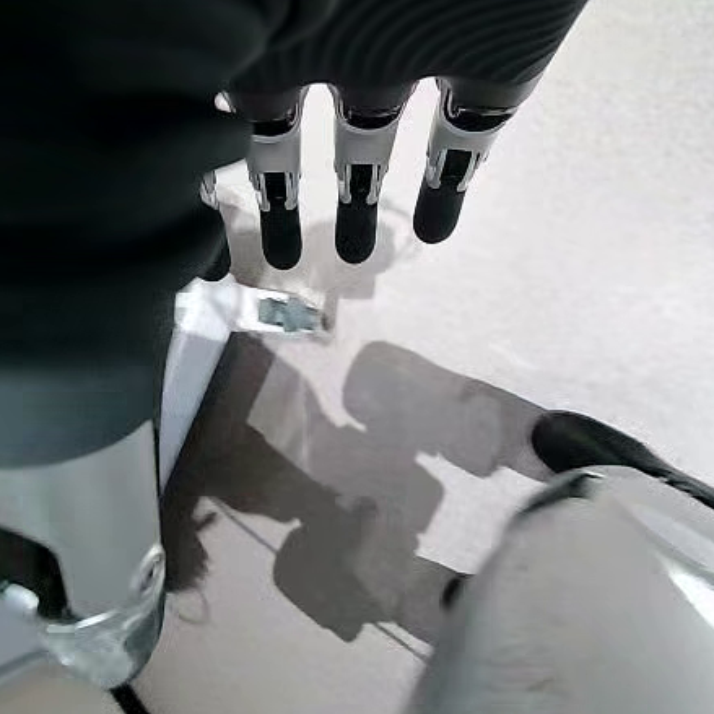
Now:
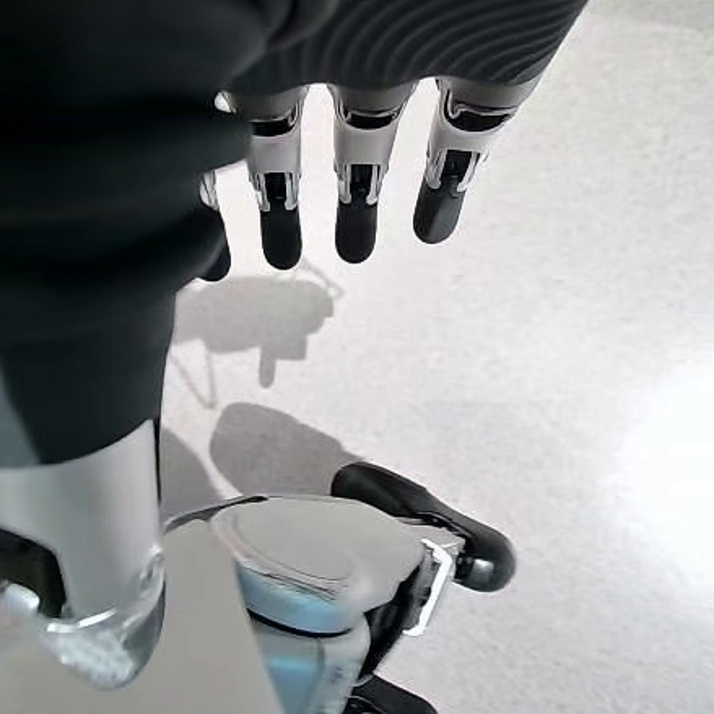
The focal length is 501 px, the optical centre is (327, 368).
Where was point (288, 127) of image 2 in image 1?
on the gripper
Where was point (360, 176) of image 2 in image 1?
on the gripper
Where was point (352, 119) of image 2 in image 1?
on the gripper
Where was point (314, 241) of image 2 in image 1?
[523, 170]
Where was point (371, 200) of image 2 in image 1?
on the gripper
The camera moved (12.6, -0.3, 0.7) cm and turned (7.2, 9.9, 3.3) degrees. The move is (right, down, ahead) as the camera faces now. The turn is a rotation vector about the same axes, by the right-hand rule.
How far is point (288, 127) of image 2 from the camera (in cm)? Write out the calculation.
Same point in image 1: it moves with the camera, so can't triangulate
Estimated depth ~ 13.6 cm
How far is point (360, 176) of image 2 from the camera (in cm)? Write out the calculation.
Same point in image 1: it moves with the camera, so can't triangulate
Estimated depth ~ 15.0 cm
